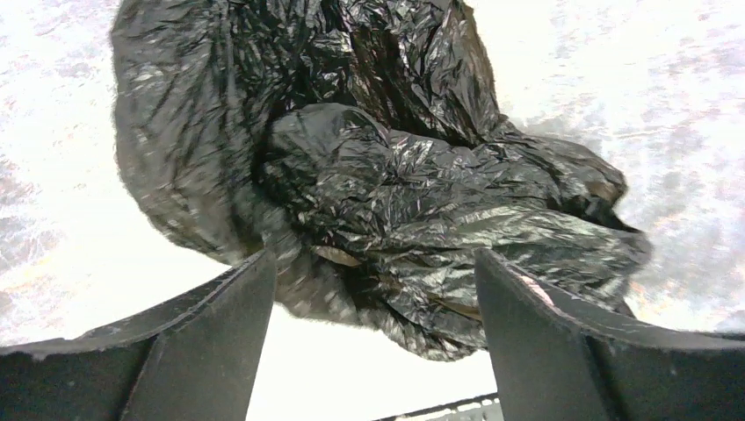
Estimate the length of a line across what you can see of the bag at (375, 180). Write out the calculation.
Real size ~ 27.0 cm
Edge pixels: (123, 180), (625, 180)
Size in pixels = 625 - 123 = 502 px
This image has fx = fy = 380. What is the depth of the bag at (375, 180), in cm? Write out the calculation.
Depth = focal length * real size / size in pixels = 380 * 27.0 / 502 = 20.4 cm
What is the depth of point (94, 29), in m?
0.186
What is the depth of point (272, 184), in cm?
21.3
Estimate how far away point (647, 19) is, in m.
0.246
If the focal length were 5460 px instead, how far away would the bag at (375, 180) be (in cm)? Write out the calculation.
Depth = focal length * real size / size in pixels = 5460 * 27.0 / 502 = 293.7 cm
